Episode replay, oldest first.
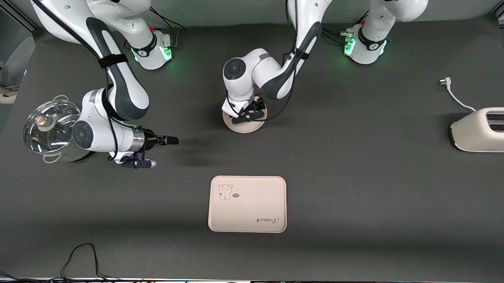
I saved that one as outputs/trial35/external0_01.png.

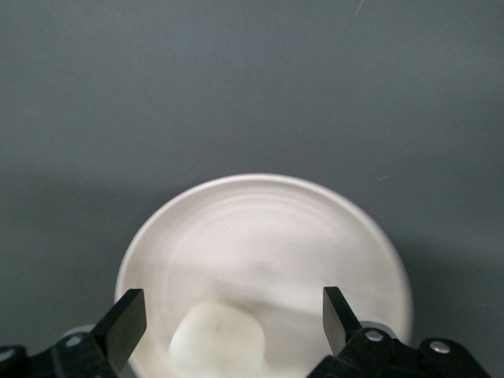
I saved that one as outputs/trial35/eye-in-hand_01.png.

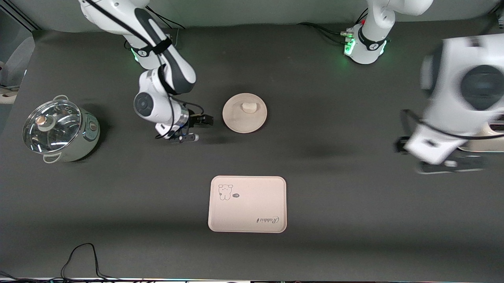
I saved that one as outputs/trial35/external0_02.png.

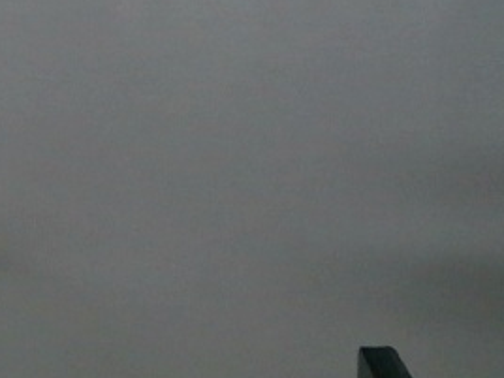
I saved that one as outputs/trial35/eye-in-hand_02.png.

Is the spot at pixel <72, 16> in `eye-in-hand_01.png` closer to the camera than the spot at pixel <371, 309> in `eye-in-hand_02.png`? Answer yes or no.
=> Yes.
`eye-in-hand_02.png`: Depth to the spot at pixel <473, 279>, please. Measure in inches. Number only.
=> 19.8
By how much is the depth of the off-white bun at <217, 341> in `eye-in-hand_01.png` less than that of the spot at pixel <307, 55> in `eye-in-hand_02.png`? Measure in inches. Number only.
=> 10.7
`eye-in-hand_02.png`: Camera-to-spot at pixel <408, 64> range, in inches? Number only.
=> 18.7
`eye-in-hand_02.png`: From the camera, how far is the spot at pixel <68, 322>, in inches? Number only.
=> 22.9
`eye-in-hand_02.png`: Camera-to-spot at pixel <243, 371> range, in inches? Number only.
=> 22.0
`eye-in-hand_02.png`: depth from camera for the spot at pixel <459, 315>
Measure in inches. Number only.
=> 20.1
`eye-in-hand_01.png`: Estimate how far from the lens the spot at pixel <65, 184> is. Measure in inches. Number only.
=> 8.8
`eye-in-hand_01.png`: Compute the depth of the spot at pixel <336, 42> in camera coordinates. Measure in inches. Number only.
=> 7.6
